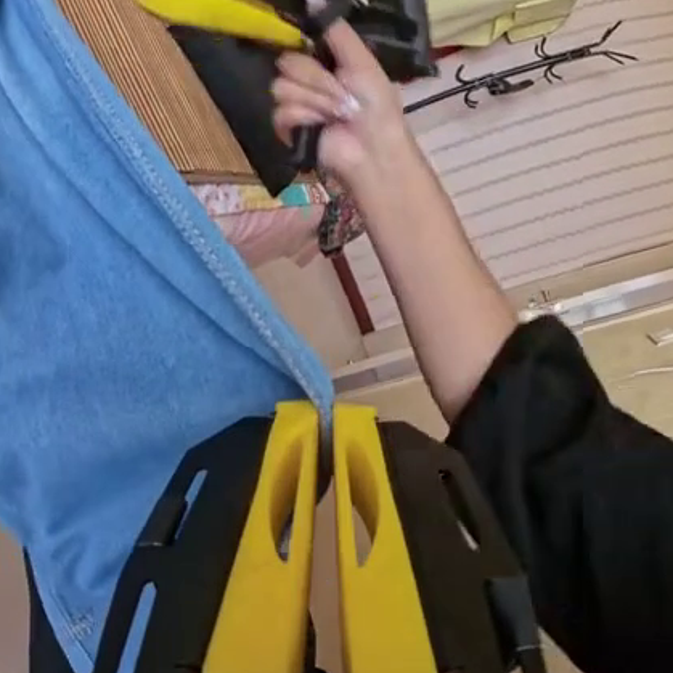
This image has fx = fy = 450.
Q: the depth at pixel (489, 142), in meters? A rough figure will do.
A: about 2.53 meters
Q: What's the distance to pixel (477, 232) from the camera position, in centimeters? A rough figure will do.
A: about 272 centimeters
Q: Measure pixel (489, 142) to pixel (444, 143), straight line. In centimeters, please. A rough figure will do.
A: about 27 centimeters
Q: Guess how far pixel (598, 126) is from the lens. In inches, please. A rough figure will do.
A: about 92 inches
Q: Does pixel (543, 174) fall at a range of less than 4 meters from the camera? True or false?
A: true
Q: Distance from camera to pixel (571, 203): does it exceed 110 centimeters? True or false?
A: true
